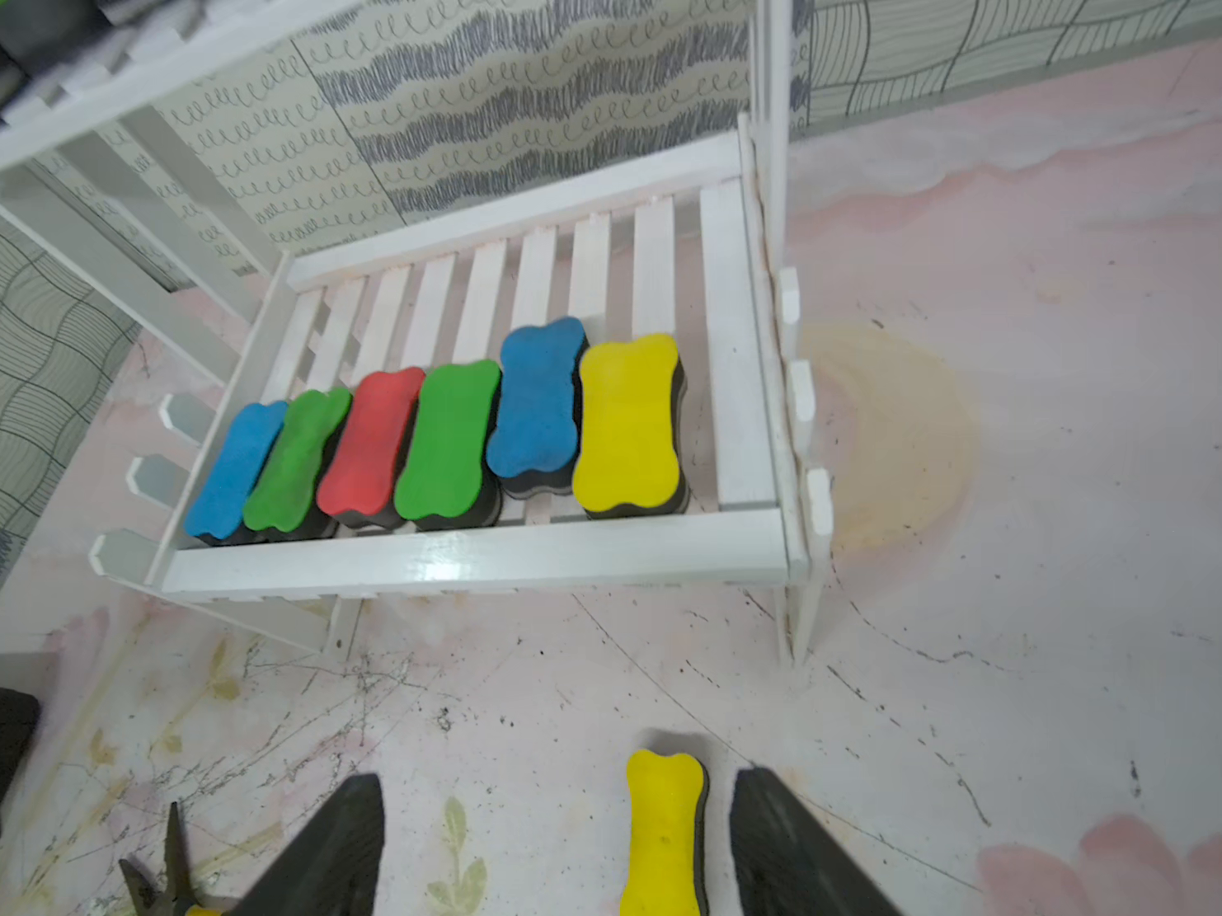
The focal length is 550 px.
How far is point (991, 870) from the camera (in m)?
0.228
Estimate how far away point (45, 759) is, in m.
0.433
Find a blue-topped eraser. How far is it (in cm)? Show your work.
Location: (254, 430)
Edge pixels: (205, 540), (264, 405)
Apparent size = √((264 - 205)² + (540 - 405)²) = 147 px
Physical size ≈ 6.9 cm
Distance from the camera = focal length × physical size / apparent size = 550 × 6.9 / 147 = 25.8 cm
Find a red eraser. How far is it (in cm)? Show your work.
Location: (358, 482)
Edge pixels: (355, 527), (382, 371)
Apparent size = √((382 - 355)² + (527 - 371)²) = 158 px
Physical size ≈ 7.1 cm
Distance from the camera = focal length × physical size / apparent size = 550 × 7.1 / 158 = 24.7 cm
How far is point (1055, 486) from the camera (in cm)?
28.2
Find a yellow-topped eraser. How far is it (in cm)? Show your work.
Location: (666, 898)
Edge pixels: (630, 848), (702, 851)
Apparent size = √((702 - 630)² + (851 - 848)²) = 72 px
Physical size ≈ 3.2 cm
Distance from the camera = focal length × physical size / apparent size = 550 × 3.2 / 72 = 24.4 cm
